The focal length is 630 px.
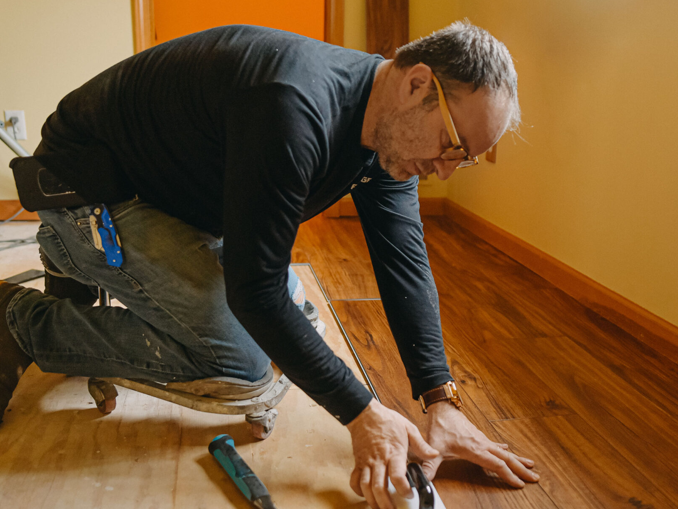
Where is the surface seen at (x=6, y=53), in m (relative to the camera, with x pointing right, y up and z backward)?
(-1.62, 0.98, -3.29)

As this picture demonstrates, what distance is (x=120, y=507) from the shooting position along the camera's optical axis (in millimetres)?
1098

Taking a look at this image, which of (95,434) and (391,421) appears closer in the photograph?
(391,421)

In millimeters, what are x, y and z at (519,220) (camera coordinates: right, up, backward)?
(806, 151, -2740)

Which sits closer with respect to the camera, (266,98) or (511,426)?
(266,98)

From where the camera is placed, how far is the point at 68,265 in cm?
136

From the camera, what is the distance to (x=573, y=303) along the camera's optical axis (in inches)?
86.9

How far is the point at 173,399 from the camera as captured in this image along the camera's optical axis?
1.27 meters

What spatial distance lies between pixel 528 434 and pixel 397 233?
53 centimetres

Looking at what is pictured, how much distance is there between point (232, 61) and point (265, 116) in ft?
0.57

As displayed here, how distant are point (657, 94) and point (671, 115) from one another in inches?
3.8

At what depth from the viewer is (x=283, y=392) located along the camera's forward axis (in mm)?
1301

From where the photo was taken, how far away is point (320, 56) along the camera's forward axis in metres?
1.04

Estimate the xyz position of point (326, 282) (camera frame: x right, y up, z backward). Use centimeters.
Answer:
(-4, -11, -240)

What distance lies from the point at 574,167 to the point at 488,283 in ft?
1.79

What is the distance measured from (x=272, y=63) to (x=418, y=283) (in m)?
0.53

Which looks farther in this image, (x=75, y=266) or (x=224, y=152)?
(x=75, y=266)

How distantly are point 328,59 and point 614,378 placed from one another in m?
1.14

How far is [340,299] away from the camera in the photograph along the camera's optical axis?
2.21 m

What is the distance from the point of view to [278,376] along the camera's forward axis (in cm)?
160

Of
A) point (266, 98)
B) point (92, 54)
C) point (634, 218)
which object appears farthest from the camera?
point (92, 54)

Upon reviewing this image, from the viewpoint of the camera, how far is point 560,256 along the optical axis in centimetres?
239

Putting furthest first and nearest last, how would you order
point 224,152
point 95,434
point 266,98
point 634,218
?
point 634,218 > point 95,434 > point 224,152 > point 266,98
